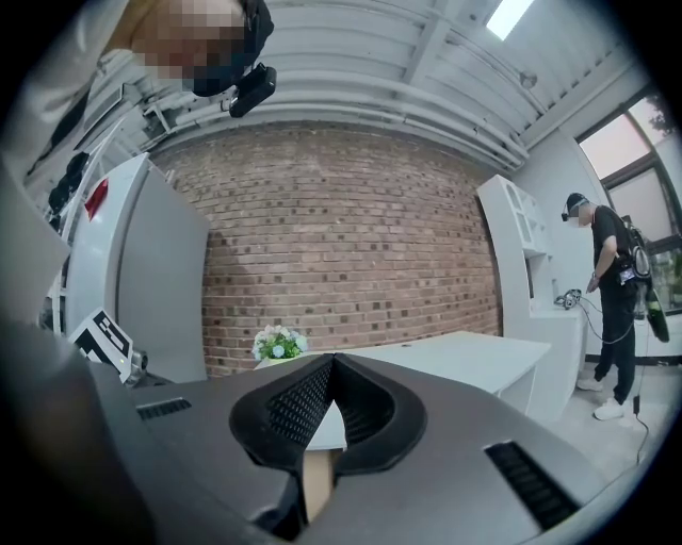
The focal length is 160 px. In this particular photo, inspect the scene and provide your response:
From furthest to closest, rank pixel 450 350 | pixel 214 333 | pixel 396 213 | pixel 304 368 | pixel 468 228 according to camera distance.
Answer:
pixel 468 228 > pixel 396 213 > pixel 214 333 > pixel 450 350 > pixel 304 368

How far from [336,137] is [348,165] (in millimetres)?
317

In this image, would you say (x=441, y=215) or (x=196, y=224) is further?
(x=441, y=215)

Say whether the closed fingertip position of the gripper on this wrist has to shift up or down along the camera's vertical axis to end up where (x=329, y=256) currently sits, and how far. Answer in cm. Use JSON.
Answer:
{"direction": "up", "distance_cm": 14.4}

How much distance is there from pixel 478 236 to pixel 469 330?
0.78 metres

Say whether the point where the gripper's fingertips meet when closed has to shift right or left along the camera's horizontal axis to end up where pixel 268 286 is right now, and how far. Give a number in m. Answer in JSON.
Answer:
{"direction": "left", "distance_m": 0.384}

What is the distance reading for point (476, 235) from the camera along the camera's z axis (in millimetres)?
1099

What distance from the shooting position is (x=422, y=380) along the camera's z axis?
0.215 ft

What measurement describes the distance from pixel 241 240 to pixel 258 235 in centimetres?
10.5

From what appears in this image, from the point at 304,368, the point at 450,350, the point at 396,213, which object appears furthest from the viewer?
the point at 396,213

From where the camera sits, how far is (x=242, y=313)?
77.6 cm

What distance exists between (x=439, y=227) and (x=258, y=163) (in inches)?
53.64

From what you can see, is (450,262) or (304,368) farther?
(450,262)

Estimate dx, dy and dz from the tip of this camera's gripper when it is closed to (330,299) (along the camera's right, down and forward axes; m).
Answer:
(-0.047, 0.095, 0.750)

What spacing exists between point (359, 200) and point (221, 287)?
979 mm

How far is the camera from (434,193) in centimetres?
109.0

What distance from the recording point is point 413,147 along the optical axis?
1.16 m

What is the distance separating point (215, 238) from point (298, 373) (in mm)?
1059

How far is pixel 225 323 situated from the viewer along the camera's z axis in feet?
2.47

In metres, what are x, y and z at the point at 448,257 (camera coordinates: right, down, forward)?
(0.757, -0.108, 1.013)

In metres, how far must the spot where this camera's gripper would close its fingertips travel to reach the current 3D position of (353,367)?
0.03

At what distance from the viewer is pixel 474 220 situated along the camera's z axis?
3.686ft

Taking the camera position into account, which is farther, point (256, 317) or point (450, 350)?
point (256, 317)

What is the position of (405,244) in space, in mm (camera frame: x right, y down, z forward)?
(410, -178, 974)

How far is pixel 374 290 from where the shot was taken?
89.8 centimetres

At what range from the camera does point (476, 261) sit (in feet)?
3.46

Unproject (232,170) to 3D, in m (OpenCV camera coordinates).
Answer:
(-0.750, -0.706, 0.884)
